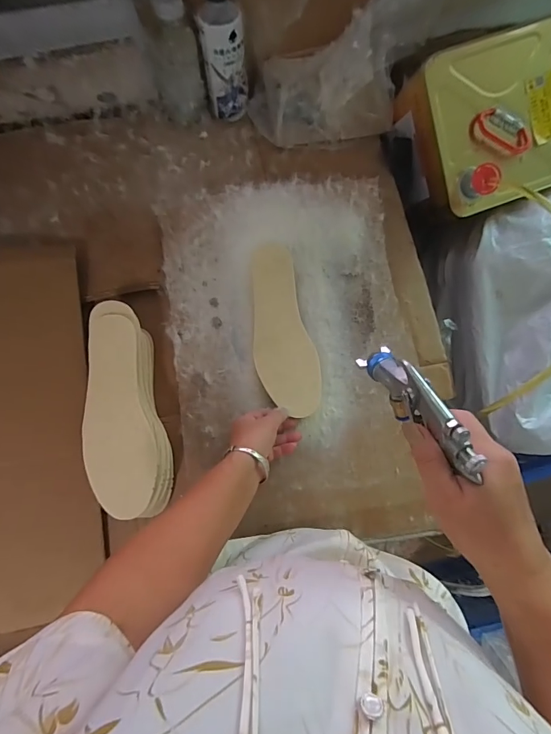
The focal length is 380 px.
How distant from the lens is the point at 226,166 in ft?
2.15

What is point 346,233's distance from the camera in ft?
2.00

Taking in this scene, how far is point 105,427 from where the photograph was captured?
51.5 cm

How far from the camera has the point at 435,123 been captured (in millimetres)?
588

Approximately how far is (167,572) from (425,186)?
68.4 centimetres

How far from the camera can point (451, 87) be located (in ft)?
1.91

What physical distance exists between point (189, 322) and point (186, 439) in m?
0.17

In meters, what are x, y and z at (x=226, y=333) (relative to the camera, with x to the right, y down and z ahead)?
(-0.075, -0.052, 0.583)

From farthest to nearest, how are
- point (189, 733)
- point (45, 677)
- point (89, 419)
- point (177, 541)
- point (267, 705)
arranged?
point (89, 419) > point (177, 541) > point (45, 677) > point (267, 705) > point (189, 733)

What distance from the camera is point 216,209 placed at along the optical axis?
1.992ft

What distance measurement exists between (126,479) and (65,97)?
24.03 inches

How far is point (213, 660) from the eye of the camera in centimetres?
21.4

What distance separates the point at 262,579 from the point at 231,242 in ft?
1.58

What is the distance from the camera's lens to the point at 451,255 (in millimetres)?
723

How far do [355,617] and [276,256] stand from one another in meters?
0.49

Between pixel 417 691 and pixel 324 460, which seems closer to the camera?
pixel 417 691

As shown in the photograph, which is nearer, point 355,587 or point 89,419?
point 355,587

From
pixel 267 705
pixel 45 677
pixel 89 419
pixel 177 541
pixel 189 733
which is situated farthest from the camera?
pixel 89 419

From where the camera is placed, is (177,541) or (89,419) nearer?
(177,541)

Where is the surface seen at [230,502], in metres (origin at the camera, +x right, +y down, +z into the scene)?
(-0.049, 0.148, 0.420)

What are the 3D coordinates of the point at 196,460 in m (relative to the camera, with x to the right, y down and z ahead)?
(-0.116, 0.137, 0.561)

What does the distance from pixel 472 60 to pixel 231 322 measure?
1.763 ft

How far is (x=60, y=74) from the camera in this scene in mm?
553
